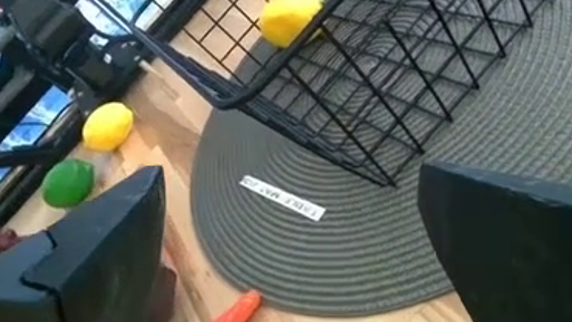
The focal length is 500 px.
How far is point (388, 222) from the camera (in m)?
0.29
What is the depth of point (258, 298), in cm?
30.8
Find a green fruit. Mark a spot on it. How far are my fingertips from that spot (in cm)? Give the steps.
Where the fingertips would meet: at (295, 183), depth ≈ 10.9 cm
Green fruit: at (68, 183), depth ≈ 59.0 cm
Forward = object depth − fingertip depth = 59.0 − 10.9 = 48.1 cm
Right of the fingertips ≈ -22.1 cm
Down from the fingertips ≈ 8.2 cm
Total distance = √(forward² + right² + down²) = √(48.1² + (-22.1)² + 8.2²) = 53.6 cm
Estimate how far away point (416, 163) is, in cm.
29.9
